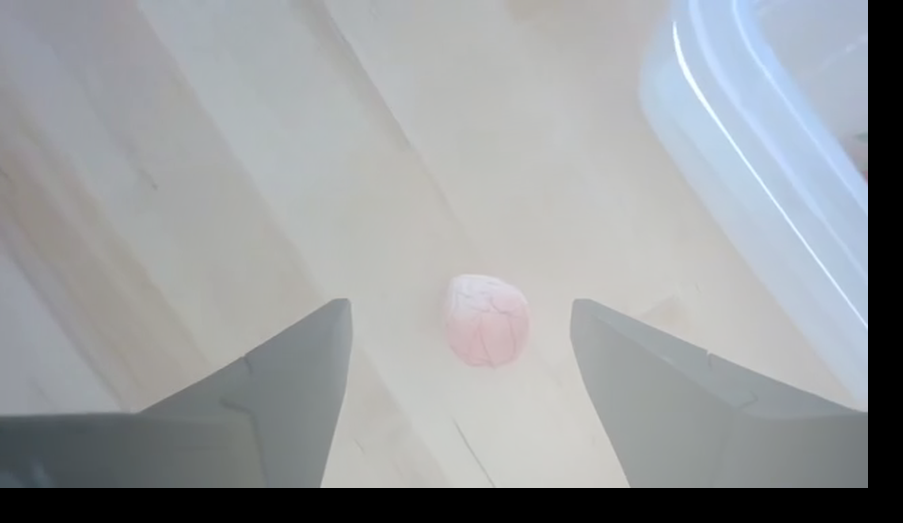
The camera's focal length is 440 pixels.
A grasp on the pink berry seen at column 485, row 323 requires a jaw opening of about 0.9 in.
